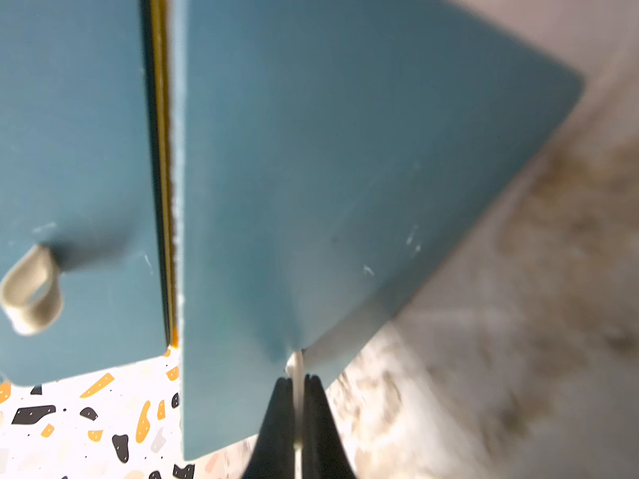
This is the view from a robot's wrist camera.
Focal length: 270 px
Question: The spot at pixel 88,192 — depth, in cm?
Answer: 7.5 cm

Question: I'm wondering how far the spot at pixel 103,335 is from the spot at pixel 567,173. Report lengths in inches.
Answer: 7.0 in

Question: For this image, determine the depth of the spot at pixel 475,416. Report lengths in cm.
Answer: 8.0 cm

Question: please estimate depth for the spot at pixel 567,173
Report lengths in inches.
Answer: 2.4 in

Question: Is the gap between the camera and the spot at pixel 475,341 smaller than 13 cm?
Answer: yes

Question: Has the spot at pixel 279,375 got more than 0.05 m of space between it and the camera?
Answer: yes

